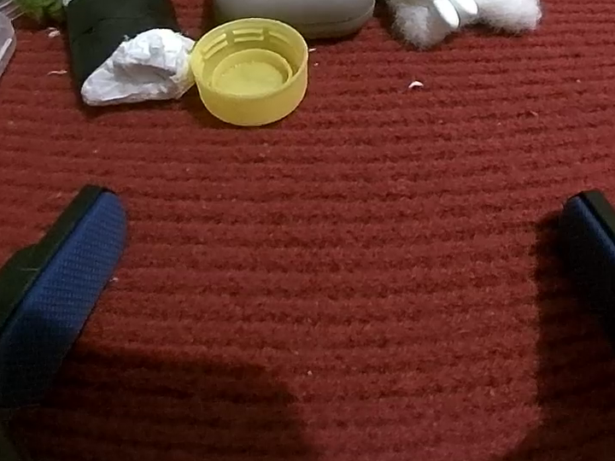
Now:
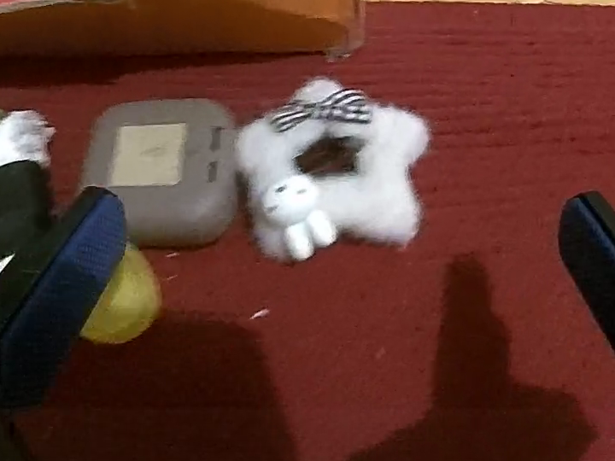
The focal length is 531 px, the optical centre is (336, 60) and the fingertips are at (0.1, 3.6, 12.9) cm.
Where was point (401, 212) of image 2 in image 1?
out of view
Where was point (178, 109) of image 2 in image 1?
out of view
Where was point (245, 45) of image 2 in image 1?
out of view
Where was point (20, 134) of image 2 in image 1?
out of view
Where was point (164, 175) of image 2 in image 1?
out of view
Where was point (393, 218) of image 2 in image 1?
[521, 1]
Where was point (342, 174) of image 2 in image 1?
out of view
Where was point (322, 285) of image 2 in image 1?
[460, 65]
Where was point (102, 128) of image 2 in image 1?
out of view
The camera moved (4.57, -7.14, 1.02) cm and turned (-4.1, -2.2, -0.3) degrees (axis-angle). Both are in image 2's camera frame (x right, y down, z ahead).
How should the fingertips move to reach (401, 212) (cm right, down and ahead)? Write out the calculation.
Match in image 1: out of view, so can't triangulate
Estimated depth ≈ 14.3 cm
Right of the camera ≈ 1.8 cm
Down from the camera ≈ 4.3 cm
From the fingertips = (right, down, depth) - fingertips = (1.8, 4.3, 14.3) - (0.1, 3.6, 12.9) = (1.7, 0.7, 1.4) cm
Between the fingers? maybe
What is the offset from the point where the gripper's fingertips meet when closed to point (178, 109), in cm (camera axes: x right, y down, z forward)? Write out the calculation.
Match in image 1: out of view, so can't triangulate
Estimated depth ≈ 16.3 cm
Right of the camera ≈ -5.0 cm
Down from the camera ≈ 1.6 cm
From the fingertips = (right, down, depth) - fingertips = (-5.0, 1.6, 16.3) - (0.1, 3.6, 12.9) = (-5.1, -2.0, 3.4) cm
Between the fingers? no
